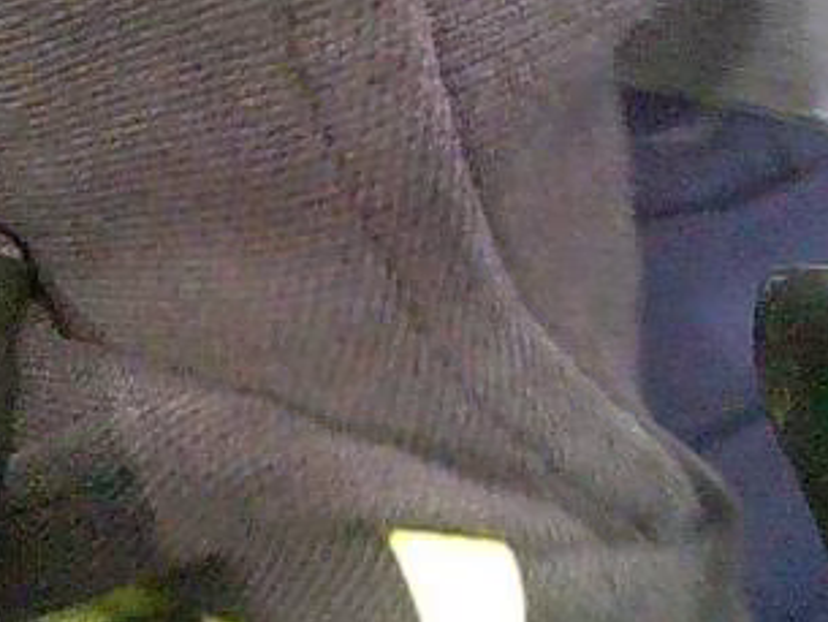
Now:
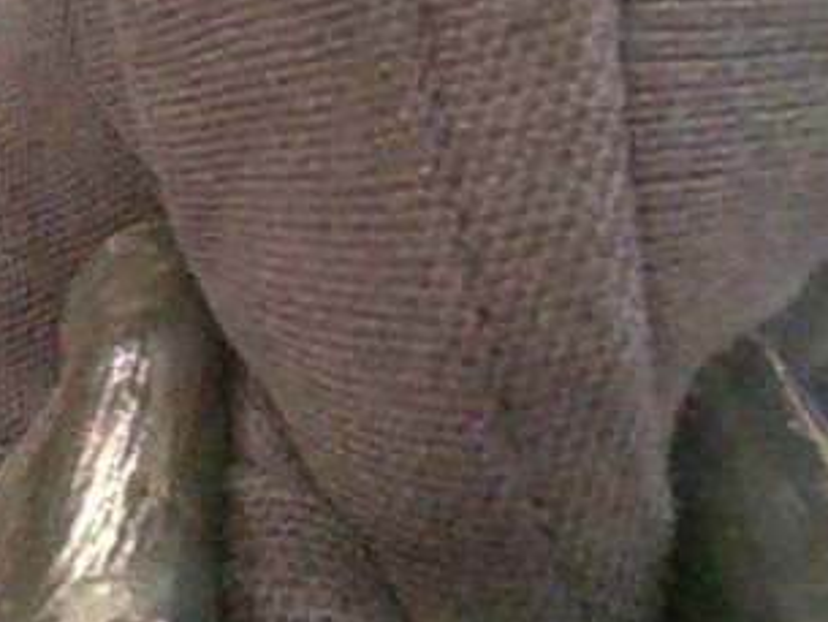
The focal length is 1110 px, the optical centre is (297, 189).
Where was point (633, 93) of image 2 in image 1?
moved
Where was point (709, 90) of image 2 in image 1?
moved
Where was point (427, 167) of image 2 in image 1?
moved
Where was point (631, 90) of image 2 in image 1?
moved
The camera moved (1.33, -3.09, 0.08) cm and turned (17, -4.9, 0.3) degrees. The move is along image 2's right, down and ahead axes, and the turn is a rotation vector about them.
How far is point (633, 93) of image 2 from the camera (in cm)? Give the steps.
Same point in image 1: it moved, so can't triangulate
Estimated depth ≈ 5.5 cm
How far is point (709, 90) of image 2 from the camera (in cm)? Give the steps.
Same point in image 1: it moved, so can't triangulate
Estimated depth ≈ 5.6 cm
